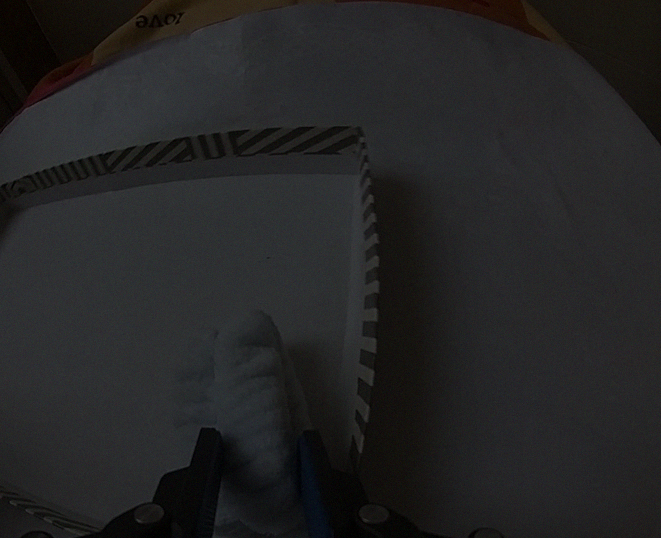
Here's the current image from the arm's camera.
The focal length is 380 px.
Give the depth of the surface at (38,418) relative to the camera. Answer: 5.8 inches.
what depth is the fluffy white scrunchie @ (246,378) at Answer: 4.8 inches.
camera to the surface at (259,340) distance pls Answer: 5.3 inches.
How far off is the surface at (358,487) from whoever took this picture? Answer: 3.3 inches.
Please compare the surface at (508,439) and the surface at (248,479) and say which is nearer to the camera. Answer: The surface at (248,479).
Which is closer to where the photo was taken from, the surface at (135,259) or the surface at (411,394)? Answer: The surface at (411,394).
